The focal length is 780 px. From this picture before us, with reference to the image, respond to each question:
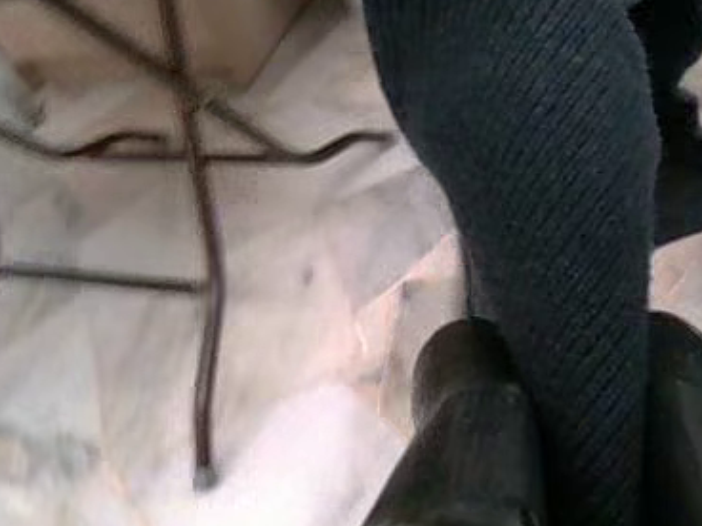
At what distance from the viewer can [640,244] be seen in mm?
70

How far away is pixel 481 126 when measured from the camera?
7.2 cm

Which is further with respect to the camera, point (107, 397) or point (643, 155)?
point (107, 397)

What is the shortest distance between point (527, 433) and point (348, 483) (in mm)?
855

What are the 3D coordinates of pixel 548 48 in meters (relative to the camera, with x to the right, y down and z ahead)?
(0.018, -0.020, 0.069)

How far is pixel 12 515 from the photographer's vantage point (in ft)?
3.30

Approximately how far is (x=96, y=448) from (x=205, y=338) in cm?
24.0

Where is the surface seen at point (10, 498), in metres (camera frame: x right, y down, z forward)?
(-0.431, 0.302, 1.027)

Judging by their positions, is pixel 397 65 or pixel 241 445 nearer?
pixel 397 65

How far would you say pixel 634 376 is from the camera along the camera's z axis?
67mm

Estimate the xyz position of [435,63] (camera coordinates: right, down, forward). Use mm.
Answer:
(8, -20, 76)

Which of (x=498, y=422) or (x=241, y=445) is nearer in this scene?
(x=498, y=422)

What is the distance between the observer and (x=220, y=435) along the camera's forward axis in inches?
38.81

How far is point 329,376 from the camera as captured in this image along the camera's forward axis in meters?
0.99

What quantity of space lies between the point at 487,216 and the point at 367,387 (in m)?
0.91

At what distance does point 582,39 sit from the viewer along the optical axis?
0.07 meters

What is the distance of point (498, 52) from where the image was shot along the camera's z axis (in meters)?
0.07

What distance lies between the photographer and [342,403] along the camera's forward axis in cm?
95.9

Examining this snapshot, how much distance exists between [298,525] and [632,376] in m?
0.86

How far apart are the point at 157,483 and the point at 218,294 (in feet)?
0.81
